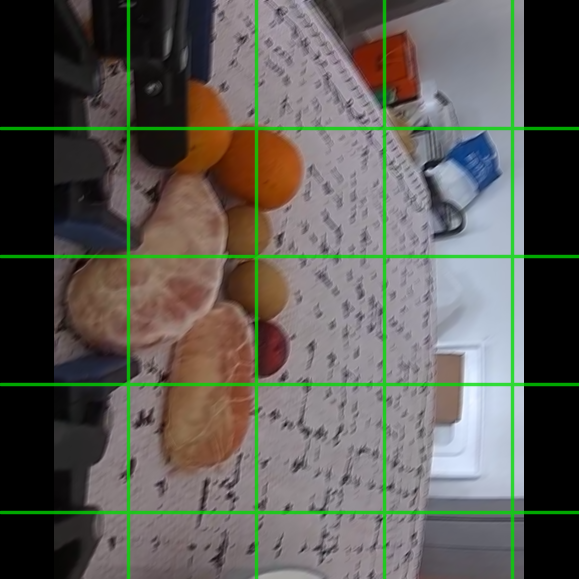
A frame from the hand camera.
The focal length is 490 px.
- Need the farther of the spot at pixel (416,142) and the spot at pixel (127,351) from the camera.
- The spot at pixel (416,142) is more distant.
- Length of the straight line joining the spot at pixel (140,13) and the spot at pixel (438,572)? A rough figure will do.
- It comes to 1.7 meters.
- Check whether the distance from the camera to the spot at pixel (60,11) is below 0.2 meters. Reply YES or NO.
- YES
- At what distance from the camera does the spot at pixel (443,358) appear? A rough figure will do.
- The spot at pixel (443,358) sits about 1.7 meters away.
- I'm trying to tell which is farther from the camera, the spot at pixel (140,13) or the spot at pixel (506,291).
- My answer is the spot at pixel (506,291).
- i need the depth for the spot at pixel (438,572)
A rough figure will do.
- The depth is 1.4 meters.
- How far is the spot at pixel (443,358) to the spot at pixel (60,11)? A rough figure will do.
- That's roughly 1.7 meters.
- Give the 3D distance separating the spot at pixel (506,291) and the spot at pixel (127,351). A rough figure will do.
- About 1.8 meters, straight-line.
